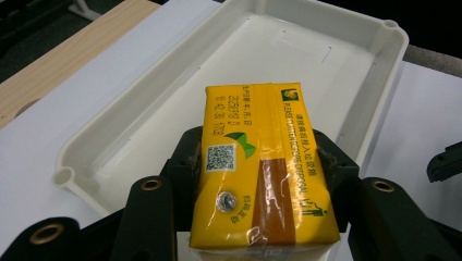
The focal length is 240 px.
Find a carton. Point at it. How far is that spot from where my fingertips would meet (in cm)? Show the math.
Where the fingertips would meet: pixel (252, 144), depth ≈ 11.2 cm
Carton: pixel (262, 174), depth ≈ 7.8 cm
Forward = object depth − fingertip depth = 7.8 − 11.2 = -3.4 cm
Right of the fingertips ≈ 0.0 cm
Down from the fingertips ≈ 0.8 cm
Straight-line distance = √(forward² + right² + down²) = √((-3.4)² + 0.0² + 0.8²) = 3.5 cm
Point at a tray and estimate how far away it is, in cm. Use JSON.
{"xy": [353, 114], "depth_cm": 23.6}
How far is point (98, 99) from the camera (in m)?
0.261
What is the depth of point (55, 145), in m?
0.232
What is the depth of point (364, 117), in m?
0.214
